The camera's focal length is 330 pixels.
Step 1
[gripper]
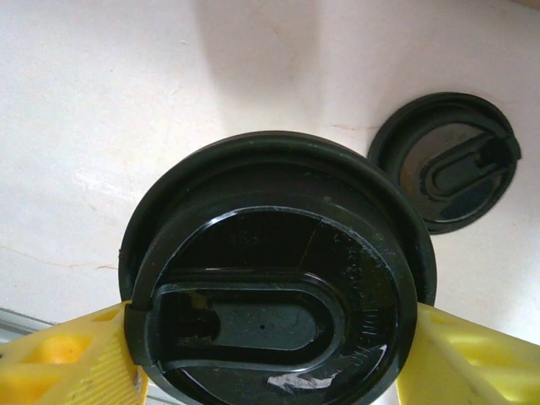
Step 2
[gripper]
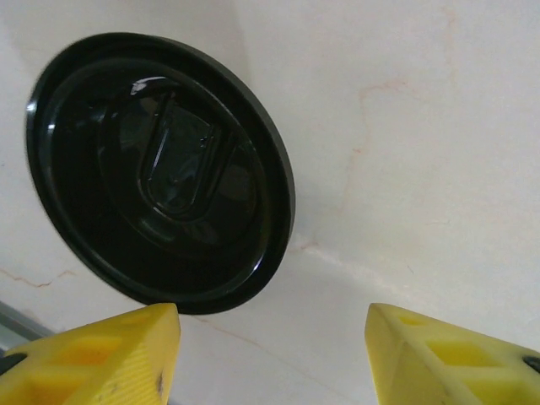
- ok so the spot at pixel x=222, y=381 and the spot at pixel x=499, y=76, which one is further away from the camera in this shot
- the spot at pixel x=222, y=381
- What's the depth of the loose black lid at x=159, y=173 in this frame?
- approximately 11.8 centimetres
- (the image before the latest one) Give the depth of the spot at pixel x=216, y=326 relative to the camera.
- approximately 8.3 centimetres
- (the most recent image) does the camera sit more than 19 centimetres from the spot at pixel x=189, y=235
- no
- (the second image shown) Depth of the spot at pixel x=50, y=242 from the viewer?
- approximately 14.8 centimetres
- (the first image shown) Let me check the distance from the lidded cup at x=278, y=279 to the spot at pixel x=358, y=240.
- approximately 2.0 centimetres
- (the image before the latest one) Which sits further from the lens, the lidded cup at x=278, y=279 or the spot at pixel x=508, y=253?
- the spot at pixel x=508, y=253
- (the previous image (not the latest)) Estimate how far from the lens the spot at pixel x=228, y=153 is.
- approximately 8.7 centimetres
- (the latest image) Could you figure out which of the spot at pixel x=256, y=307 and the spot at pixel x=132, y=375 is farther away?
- the spot at pixel x=256, y=307
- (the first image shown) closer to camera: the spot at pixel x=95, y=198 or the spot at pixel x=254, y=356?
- the spot at pixel x=254, y=356
